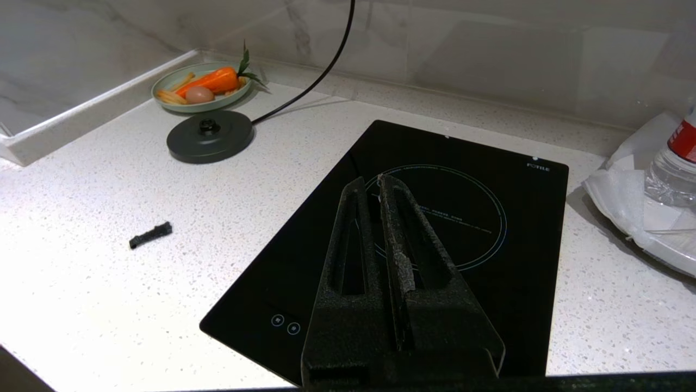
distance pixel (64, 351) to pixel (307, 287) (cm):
23.6
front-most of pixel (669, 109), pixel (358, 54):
pixel (669, 109)
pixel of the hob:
(490, 179)
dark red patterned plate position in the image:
No dark red patterned plate visible.
